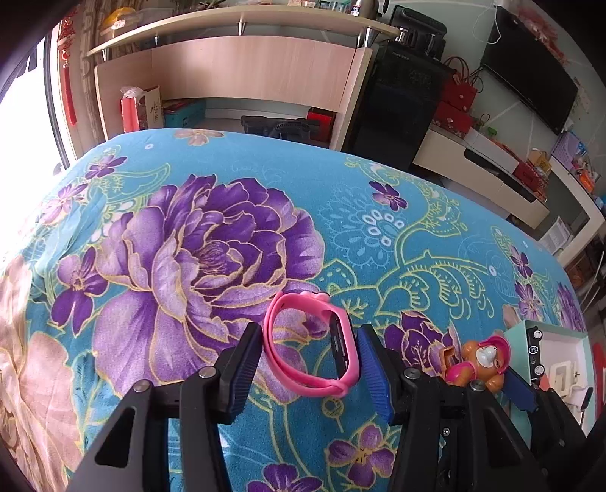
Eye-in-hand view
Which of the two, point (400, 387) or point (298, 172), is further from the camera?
point (298, 172)

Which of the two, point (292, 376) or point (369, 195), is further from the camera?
point (369, 195)

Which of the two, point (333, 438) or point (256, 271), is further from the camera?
point (256, 271)

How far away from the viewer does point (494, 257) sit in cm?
22.8

